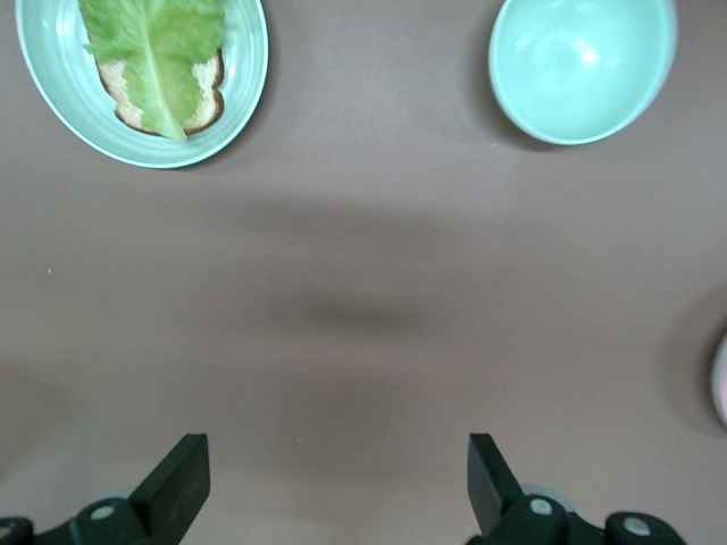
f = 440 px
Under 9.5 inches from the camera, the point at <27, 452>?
No

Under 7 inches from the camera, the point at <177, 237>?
No

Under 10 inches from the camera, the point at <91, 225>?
No

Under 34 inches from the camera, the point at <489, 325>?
Yes

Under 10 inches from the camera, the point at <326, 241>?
No

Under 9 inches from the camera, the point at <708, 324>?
No

